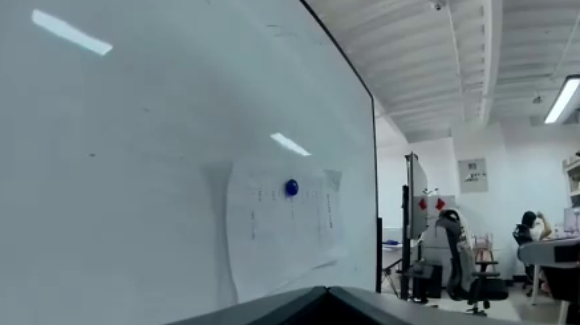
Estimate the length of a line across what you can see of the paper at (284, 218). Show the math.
Actual size: about 18.5 cm
Edges: (281, 170), (288, 282)
Apparent size = sqrt((288 - 281)^2 + (282 - 170)^2) = 112 px
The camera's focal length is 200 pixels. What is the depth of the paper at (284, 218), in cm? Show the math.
Depth = focal length * actual size / apparent size = 200 * 18.5 / 112 = 33.0 cm
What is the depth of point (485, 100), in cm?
214.7
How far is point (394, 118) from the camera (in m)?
2.92
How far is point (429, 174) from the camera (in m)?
3.01
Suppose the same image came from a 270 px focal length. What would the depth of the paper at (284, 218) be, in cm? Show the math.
Depth = focal length * actual size / apparent size = 270 * 18.5 / 112 = 44.6 cm
